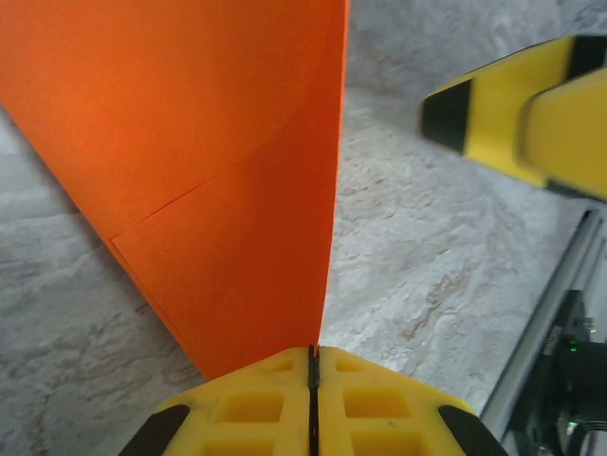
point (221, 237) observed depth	0.107m
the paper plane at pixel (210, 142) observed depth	0.106m
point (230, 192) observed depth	0.109m
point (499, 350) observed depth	0.245m
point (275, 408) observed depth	0.069m
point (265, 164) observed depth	0.117m
